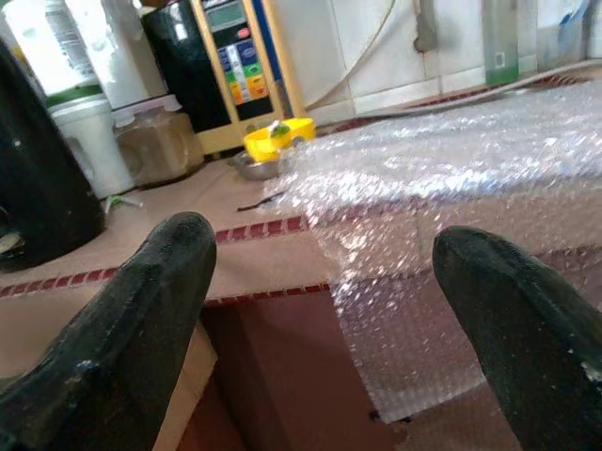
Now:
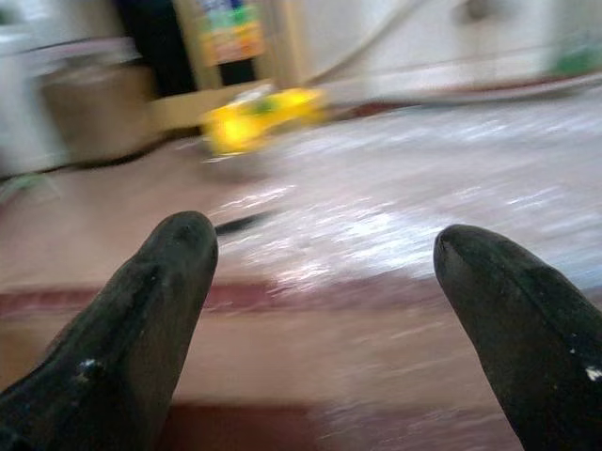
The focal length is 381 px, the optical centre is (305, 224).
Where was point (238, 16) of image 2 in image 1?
[250, 71]
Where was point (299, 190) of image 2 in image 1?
[301, 174]
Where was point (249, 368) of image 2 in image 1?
[284, 268]
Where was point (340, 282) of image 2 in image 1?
[324, 209]
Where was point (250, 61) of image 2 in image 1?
[260, 101]
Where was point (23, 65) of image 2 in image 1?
[103, 122]
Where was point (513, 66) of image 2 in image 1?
[458, 82]
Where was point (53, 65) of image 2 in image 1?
[124, 120]
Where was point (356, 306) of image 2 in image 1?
[333, 220]
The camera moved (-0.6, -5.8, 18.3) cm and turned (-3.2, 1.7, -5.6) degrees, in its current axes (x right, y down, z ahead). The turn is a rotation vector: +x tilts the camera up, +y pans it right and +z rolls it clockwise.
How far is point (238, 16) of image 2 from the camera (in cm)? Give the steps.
Match in image 1: (250, 71)
Lens distortion: small
Without the rotation = (250, 71) rotated by (3.2, -1.7, 5.6) degrees = (254, 40)
Parallax in y = 40 - 16 = 24 px
Pixels from centre = 40 - 224 = -184 px
Depth = (focal length × move down - pixels from centre × move ahead) / parallax = (381 × (-5.8) - (-184) × 18.3) / 24 = (-2209.8 - (-3367.2)) / 24 = 1157.4 / 24 = 48.2 cm
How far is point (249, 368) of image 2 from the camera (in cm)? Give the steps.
Match in image 1: (284, 268)
Lens distortion: small
Without the rotation = (284, 268) rotated by (3.2, -1.7, 5.6) degrees = (270, 244)
Parallax in y = 244 - 368 = -124 px
Pixels from centre = 244 - 224 = 20 px
Depth = (focal length × move down - pixels from centre × move ahead) / parallax = (381 × (-5.8) - 20 × 18.3) / (-124) = (-2209.8 - 366) / (-124) = -2575.8 / (-124) = 20.8 cm
